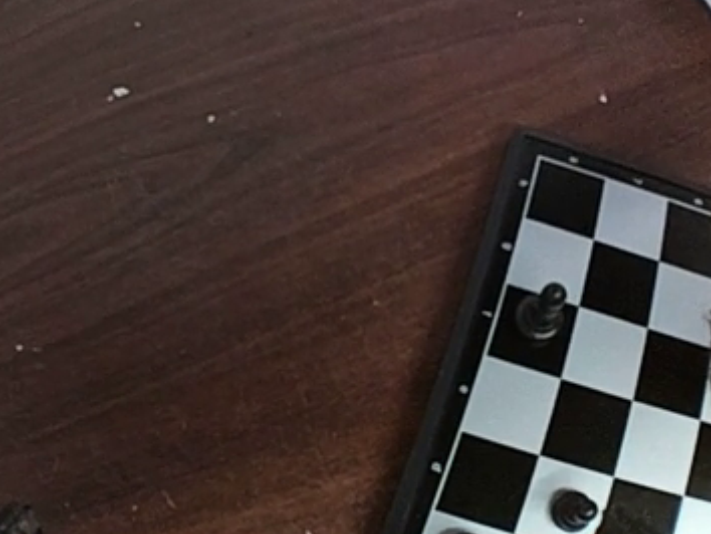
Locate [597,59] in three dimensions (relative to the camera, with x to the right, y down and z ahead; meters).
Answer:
(0.131, -0.109, 0.336)

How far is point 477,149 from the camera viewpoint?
1.034ft

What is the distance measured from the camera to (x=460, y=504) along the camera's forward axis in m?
0.240

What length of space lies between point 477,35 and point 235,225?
0.537ft

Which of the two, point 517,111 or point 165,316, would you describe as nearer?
point 165,316

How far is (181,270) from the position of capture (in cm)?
29.4

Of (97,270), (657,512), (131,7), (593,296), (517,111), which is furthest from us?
(131,7)

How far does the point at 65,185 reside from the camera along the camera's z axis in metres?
0.311

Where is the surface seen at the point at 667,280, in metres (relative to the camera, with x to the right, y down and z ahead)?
(0.135, 0.008, 0.272)

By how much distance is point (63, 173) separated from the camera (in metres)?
0.313

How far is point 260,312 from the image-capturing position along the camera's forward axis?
0.287m

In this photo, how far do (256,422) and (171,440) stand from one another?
0.118ft

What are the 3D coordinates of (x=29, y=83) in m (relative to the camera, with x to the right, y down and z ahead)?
(-0.181, -0.100, 0.336)

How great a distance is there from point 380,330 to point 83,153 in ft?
0.564

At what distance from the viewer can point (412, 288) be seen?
290mm

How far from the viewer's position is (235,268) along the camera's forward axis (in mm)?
294

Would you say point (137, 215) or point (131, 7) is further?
point (131, 7)

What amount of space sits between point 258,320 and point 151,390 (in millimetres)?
54

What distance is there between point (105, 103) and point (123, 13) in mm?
65

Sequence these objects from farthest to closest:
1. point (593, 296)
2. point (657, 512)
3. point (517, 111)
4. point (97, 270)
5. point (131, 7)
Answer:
point (131, 7) → point (517, 111) → point (97, 270) → point (593, 296) → point (657, 512)

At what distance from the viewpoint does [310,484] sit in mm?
260

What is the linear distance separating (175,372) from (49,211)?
0.106 metres
